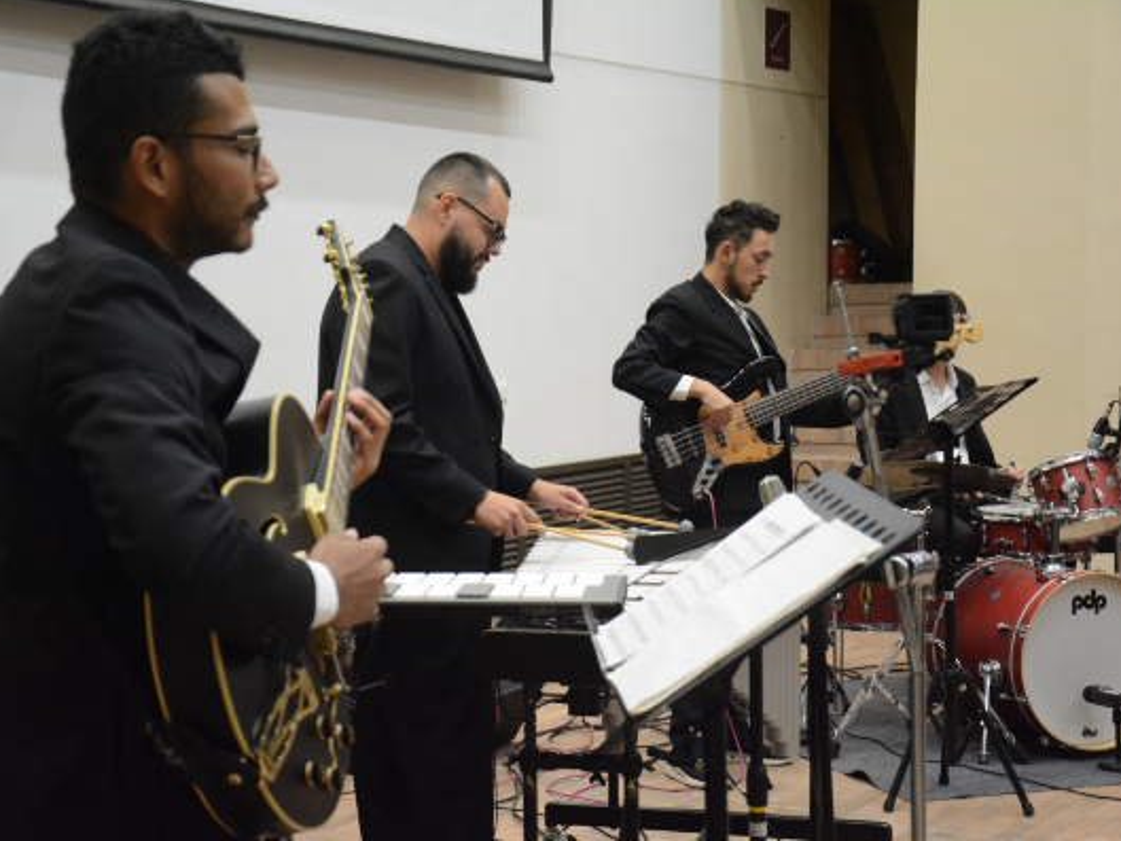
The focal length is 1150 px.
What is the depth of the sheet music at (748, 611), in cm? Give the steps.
Edge pixels: (620, 700), (859, 530)
Actual span parallel to the image plane ~ 36.4 cm
Span in the image = sqrt((859 - 620)**2 + (700 - 530)**2) = 293 px
Depth = focal length * actual span / span in the image = 1150 * 36.4 / 293 = 142.9 cm
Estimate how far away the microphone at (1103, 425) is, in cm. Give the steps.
Edge pixels: (1116, 402), (1086, 446)
Actual span parallel to the image plane ~ 23.1 cm
Span in the image = sqrt((1116 - 1086)**2 + (446 - 402)**2) = 53 px
Depth = focal length * actual span / span in the image = 1150 * 23.1 / 53 = 501.2 cm
